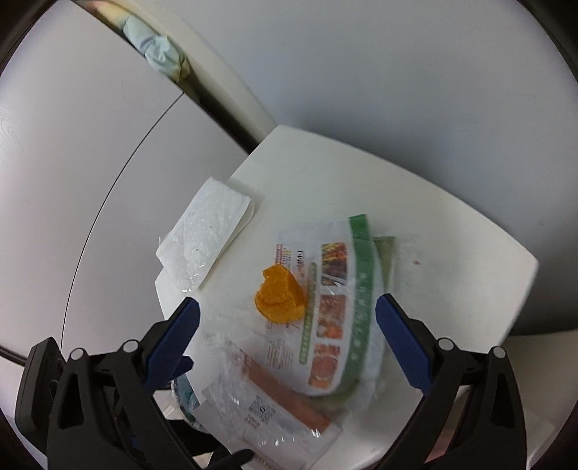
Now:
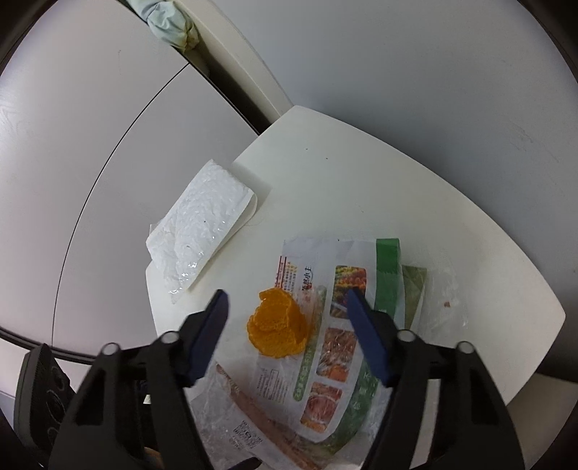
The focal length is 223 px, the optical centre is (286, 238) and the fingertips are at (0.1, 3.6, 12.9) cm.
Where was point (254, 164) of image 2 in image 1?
[248, 177]
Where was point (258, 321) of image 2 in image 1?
[263, 295]
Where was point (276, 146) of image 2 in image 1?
[266, 161]
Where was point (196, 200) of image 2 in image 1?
[201, 210]
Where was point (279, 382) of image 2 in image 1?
[285, 350]
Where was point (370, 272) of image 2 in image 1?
[348, 244]
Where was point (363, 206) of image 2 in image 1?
[339, 197]
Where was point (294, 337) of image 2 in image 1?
[294, 307]
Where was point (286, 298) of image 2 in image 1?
[285, 273]
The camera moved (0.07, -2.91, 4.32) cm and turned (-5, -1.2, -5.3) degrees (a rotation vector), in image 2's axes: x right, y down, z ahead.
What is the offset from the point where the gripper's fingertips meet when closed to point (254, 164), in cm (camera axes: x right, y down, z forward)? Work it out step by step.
In image 1: (248, 177)
Lens distortion: small
With the camera's turn undone = (248, 177) rotated by (5, 1.2, 5.3) degrees = (259, 153)
Parallax in y = 153 - 164 = -11 px
Pixels from centre = 153 - 238 = -85 px
Depth = (focal length * move down - pixels from centre * move ahead) / parallax = (223 * (-2.91) - (-85) * 4.32) / (-11) = (-648.93 - (-367.2)) / (-11) = -281.73 / (-11) = 25.6 cm
Right of the camera ~ -3.8 cm
Down from the camera ~ -8.8 cm
Offset = (right, down, depth) - fingertips = (-3.8, -8.8, 25.6) - (0.1, 3.6, 12.9) = (-3.9, -12.4, 12.7) cm
Would closing now pinch that exact spot? no
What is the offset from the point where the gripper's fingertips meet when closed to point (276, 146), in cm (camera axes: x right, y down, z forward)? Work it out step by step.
In image 1: (266, 161)
Lens distortion: small
With the camera's turn undone = (266, 161) rotated by (5, 1.2, 5.3) degrees = (278, 137)
Parallax in y = 137 - 146 = -9 px, too small to triangulate
Depth by eye ~ 25.0 cm
Right of the camera ~ -1.1 cm
Down from the camera ~ -10.9 cm
Offset = (right, down, depth) - fingertips = (-1.1, -10.9, 25.0) - (0.1, 3.6, 12.9) = (-1.2, -14.5, 12.1) cm
Would closing now pinch that exact spot? no
